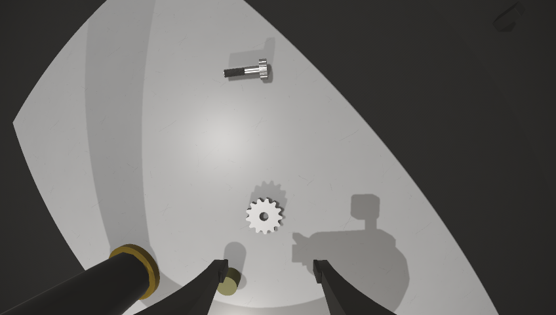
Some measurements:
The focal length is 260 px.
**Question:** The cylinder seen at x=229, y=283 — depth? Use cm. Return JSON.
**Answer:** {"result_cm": 30.7}

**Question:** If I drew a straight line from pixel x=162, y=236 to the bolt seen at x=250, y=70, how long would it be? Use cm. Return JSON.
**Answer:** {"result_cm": 26.7}

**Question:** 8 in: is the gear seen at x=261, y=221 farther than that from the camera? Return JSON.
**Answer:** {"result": true}

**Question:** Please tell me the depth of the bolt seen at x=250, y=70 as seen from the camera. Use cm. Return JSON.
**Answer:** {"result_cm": 33.2}

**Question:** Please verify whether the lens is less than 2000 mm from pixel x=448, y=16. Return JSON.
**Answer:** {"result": true}

